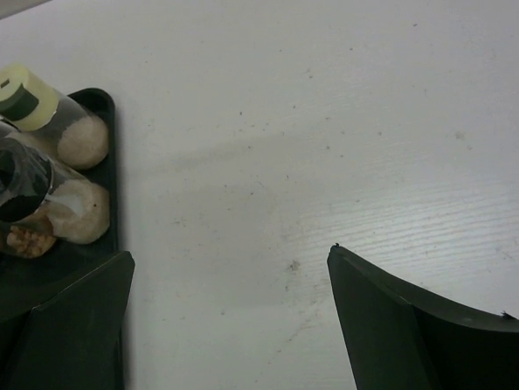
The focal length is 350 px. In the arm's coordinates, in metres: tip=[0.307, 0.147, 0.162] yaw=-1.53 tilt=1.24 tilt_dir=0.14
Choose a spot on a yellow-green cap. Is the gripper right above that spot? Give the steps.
Yellow-green cap: at (15, 94)
Going straight down, the gripper lands at: (288, 295)
Offset right in the picture: about -0.195 m
Offset up in the picture: about 0.157 m
Picture right, in the arm's axes = (cos(yaw), sin(yaw)) = (cos(-1.53), sin(-1.53)) = (0.041, -0.999)
Picture up, in the arm's axes = (-sin(yaw), cos(yaw)) = (0.999, 0.041)
Move = offset right * picture right + offset up * picture up = -0.195 * (0.041, -0.999) + 0.157 * (0.999, 0.041) = (0.149, 0.201) m
Goal = tip + move = (0.307, 0.147) + (0.149, 0.201) = (0.456, 0.348) m
Length of the move = sqrt(0.149^2 + 0.201^2) = 0.250 m
Lined up (within 0.02 m)? 0.250 >= 0.02, so no
